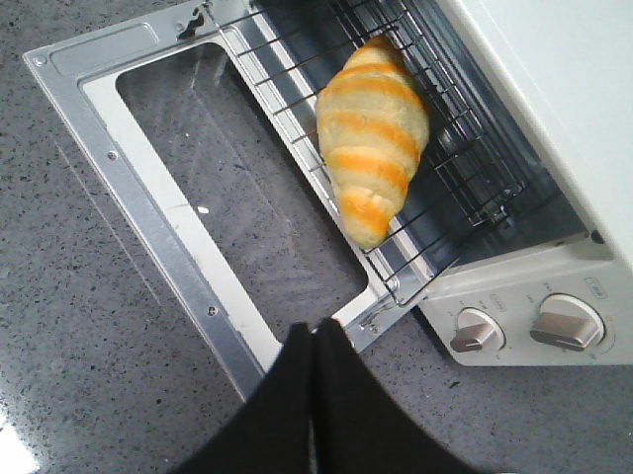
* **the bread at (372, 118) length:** 115 mm
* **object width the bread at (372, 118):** 72 mm
